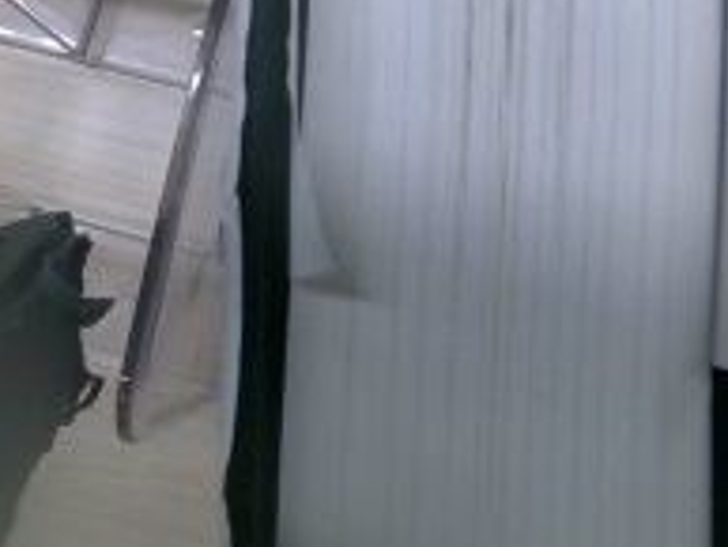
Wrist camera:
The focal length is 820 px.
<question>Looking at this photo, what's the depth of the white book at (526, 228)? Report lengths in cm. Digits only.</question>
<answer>8.4</answer>
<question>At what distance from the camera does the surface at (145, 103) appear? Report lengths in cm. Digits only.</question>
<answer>28.3</answer>
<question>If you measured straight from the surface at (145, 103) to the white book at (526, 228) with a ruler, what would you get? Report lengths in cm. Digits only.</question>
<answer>22.7</answer>
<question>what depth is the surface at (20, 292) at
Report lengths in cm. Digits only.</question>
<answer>8.1</answer>
